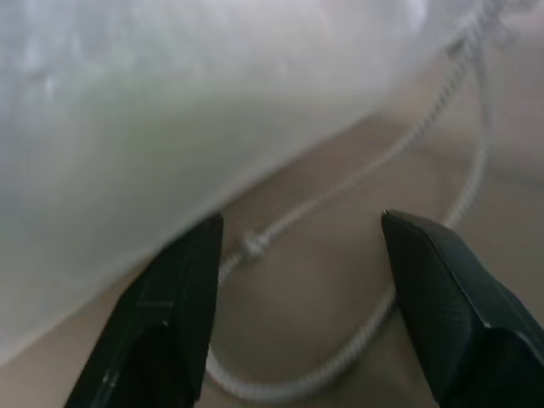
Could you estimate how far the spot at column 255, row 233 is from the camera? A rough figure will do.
10cm

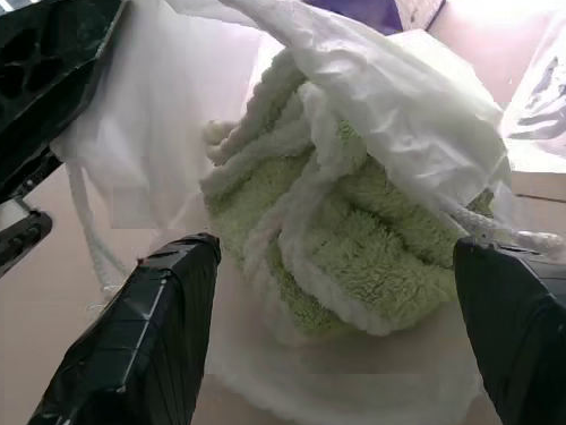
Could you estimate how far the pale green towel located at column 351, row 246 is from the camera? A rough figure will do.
15cm

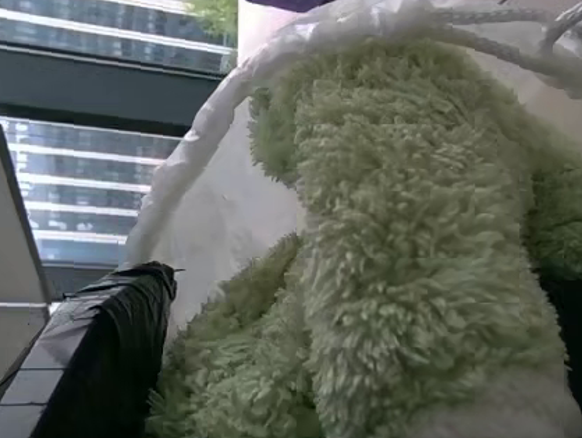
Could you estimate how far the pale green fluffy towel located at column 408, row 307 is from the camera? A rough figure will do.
6cm

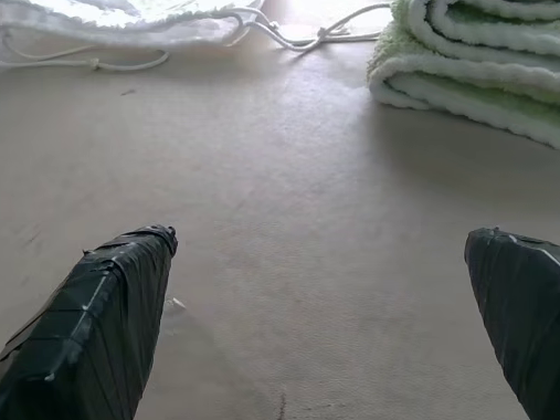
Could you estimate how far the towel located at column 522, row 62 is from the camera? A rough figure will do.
19cm

